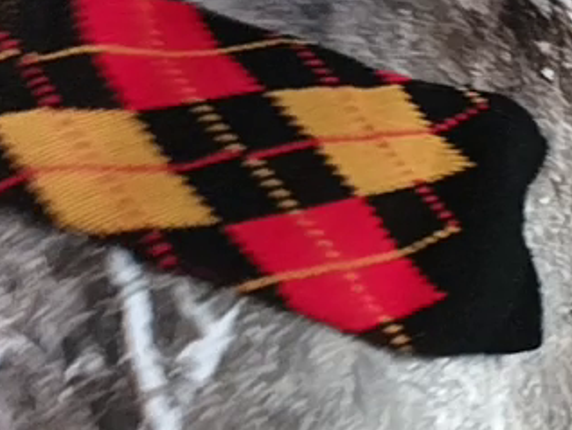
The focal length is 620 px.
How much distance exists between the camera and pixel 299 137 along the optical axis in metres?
0.165

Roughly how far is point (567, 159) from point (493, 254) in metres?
0.047

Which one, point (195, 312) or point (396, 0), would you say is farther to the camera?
point (396, 0)

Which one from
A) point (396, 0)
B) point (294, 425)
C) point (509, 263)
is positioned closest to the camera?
point (294, 425)

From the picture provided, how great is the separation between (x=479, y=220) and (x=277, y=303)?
6.1 centimetres

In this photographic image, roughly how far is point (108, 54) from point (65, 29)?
0.047 feet

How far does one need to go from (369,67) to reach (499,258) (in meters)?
0.066

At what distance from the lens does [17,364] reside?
5.49 inches

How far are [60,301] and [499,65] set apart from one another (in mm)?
151

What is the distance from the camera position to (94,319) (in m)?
0.146

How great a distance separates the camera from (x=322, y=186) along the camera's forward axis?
0.162m

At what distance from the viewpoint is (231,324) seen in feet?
0.496

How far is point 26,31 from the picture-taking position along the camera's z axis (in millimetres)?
152

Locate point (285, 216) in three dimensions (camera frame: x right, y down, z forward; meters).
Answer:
(0.000, 0.000, 0.158)

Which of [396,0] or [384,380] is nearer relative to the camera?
[384,380]

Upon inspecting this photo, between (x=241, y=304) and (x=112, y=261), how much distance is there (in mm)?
34

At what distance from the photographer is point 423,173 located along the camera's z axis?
0.168 metres

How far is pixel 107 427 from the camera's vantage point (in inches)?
5.46

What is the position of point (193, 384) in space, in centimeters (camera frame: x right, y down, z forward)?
(-2.3, 4.1, 14.5)

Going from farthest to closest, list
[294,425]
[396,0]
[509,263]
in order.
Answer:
[396,0] > [509,263] > [294,425]

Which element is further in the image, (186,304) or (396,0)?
(396,0)

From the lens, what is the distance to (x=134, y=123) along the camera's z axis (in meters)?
0.155

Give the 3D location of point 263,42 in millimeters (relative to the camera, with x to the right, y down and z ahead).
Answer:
(-7, -49, 173)
